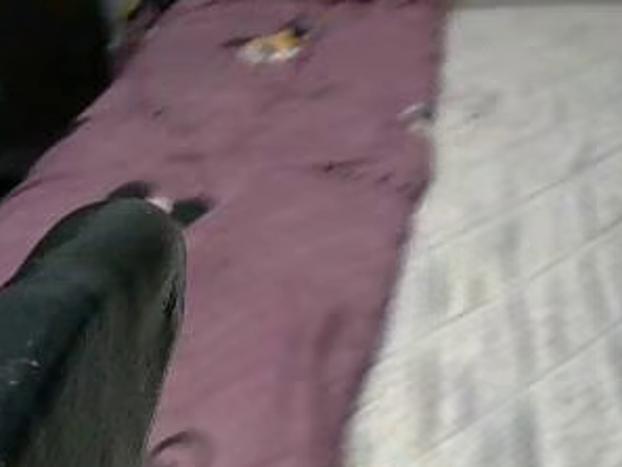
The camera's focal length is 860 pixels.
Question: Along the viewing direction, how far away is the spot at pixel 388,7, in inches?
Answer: 50.5in

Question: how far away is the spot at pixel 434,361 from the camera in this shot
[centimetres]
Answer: 64.5cm

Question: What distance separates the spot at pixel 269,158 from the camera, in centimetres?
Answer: 91.7cm

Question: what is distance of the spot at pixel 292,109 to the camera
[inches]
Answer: 40.1in

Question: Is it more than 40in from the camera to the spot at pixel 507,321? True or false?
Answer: false

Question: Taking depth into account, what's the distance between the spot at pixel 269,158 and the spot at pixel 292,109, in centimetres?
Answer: 12.2cm

